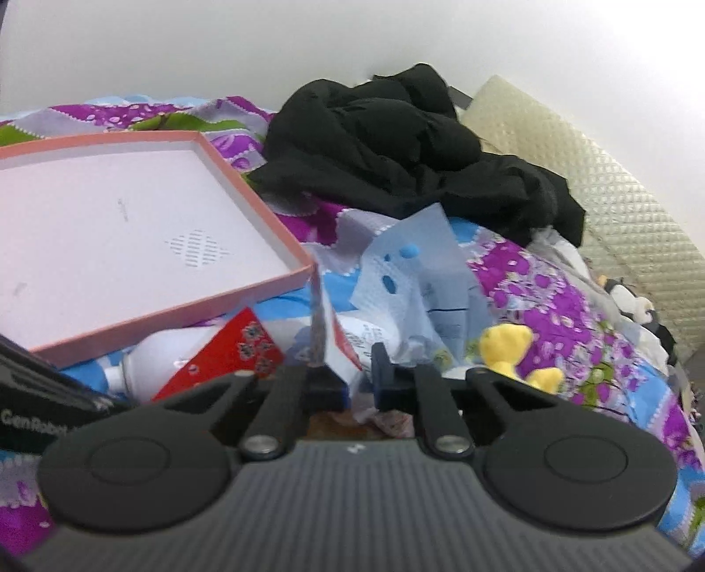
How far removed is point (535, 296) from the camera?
0.38 meters

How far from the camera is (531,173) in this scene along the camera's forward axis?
523 millimetres

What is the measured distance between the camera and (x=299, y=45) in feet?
3.61

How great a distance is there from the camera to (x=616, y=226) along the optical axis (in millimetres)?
1241

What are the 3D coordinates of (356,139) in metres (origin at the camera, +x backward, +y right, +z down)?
(-0.504, -0.003, -0.217)

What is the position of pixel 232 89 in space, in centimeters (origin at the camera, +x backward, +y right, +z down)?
(-106.7, -49.2, -71.5)

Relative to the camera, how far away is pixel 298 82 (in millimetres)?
1263

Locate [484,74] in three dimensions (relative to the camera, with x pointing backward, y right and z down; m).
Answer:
(-1.523, 0.725, -1.139)

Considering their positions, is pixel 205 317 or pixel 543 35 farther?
pixel 543 35

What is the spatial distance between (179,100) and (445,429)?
771 mm

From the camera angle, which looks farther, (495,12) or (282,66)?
(495,12)

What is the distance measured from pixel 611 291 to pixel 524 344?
114.6 centimetres

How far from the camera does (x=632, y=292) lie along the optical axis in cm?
99.0

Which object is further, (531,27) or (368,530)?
(531,27)

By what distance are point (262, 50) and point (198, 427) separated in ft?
4.42

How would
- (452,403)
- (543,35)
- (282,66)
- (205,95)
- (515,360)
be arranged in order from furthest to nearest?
(543,35), (282,66), (205,95), (515,360), (452,403)

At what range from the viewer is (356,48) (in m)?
1.30

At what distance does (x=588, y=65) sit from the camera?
3.779 feet

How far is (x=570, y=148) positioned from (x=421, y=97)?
3.572 feet

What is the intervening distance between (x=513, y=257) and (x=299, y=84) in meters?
1.27

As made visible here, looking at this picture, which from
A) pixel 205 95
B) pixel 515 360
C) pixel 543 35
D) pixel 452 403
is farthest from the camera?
pixel 543 35

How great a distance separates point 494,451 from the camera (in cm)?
5.1

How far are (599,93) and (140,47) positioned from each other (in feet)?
6.64
